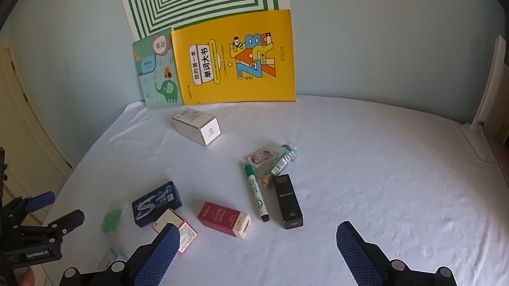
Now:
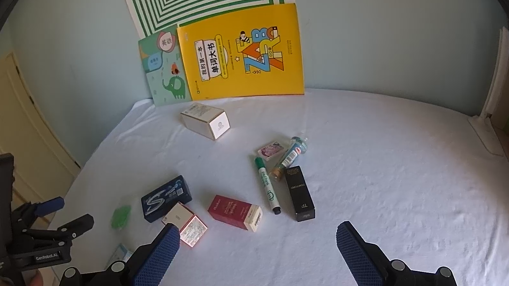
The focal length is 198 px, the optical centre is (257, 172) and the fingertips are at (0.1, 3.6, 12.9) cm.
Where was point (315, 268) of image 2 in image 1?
[302, 275]
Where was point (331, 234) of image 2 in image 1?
[319, 241]
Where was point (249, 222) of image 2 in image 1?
[237, 229]
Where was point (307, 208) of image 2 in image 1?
[295, 216]
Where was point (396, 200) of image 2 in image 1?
[384, 208]
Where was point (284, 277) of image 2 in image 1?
[271, 283]
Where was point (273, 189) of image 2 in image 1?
[262, 197]
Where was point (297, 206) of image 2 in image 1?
[285, 215]
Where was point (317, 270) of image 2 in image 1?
[305, 277]
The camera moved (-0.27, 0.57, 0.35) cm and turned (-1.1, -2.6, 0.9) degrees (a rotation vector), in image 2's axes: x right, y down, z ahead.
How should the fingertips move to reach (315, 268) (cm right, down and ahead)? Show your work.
Same point in image 1: (302, 275)
Lens distortion: too large to triangulate
Estimated depth ≈ 21.0 cm
Right of the camera ≈ 6.9 cm
Down from the camera ≈ 11.6 cm
From the fingertips = (right, down, depth) − fingertips = (6.9, 11.6, 21.0) − (0.1, 3.6, 12.9) = (6.8, 8.0, 8.1) cm
Between the fingers? no
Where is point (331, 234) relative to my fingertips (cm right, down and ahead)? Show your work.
Same point in image 1: (319, 241)
Lens distortion: small
Without the rotation = (319, 241) rotated by (1.1, 2.6, -0.9) degrees = (330, 237)
Disparity in y = 237 − 234 = 3 px, too small to triangulate
Estimated depth ≈ 23.3 cm
Right of the camera ≈ 9.5 cm
Down from the camera ≈ 8.0 cm
From the fingertips = (right, down, depth) − fingertips = (9.5, 8.0, 23.3) − (0.1, 3.6, 12.9) = (9.4, 4.4, 10.4) cm
Between the fingers? no
